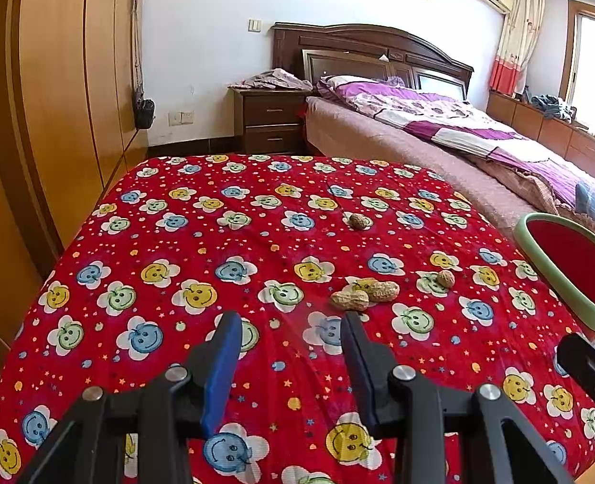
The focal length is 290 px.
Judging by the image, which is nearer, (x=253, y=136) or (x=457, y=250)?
(x=457, y=250)

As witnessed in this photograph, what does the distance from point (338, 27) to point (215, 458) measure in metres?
2.35

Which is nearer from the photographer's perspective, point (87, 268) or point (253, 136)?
point (87, 268)

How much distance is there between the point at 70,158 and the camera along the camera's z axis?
539 mm

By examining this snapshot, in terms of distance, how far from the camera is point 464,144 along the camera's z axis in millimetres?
980

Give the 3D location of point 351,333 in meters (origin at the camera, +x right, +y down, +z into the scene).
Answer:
(0.019, 0.033, 0.102)

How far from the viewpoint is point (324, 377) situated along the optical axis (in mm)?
180

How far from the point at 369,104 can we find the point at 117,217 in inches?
58.86

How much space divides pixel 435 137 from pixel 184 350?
123.5cm

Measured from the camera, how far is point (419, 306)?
0.23 m

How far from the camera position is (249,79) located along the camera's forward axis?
1.72 metres

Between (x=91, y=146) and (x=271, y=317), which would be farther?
(x=91, y=146)

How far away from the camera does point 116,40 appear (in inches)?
32.44

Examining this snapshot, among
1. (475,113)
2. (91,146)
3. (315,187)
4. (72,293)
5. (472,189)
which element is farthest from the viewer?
(475,113)

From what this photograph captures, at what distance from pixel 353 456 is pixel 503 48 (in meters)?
3.84

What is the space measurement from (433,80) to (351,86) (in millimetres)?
1222

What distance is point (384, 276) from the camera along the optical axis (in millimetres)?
262

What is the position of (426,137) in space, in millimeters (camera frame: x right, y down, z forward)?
(560, -454, 1132)

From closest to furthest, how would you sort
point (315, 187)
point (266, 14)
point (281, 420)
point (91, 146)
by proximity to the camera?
1. point (281, 420)
2. point (315, 187)
3. point (91, 146)
4. point (266, 14)

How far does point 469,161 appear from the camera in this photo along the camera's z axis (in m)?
0.99

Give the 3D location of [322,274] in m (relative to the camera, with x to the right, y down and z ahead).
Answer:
(0.023, 0.030, 0.265)

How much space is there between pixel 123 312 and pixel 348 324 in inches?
7.58

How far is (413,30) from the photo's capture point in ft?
6.29
